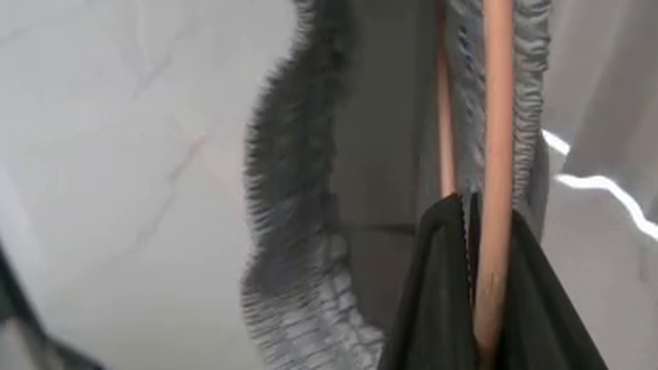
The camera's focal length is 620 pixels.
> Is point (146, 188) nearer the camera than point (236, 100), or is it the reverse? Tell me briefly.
Between point (236, 100) and point (146, 188), the nearer to the camera turns out to be point (146, 188).
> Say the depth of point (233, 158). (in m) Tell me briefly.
The z-distance from the camera to point (233, 158) is 1.62 m.
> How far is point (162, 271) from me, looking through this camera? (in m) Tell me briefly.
The z-distance from the camera to point (162, 271) is 1.34 m.
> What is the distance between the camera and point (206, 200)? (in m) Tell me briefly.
Measured from the camera, point (206, 200) is 1.50 m away.
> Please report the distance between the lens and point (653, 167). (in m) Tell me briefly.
The camera sees point (653, 167) at a depth of 1.44 m.
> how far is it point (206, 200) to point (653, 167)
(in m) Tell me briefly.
Measured in 3D, the distance from point (206, 200) to point (653, 167) is 1.08 m.
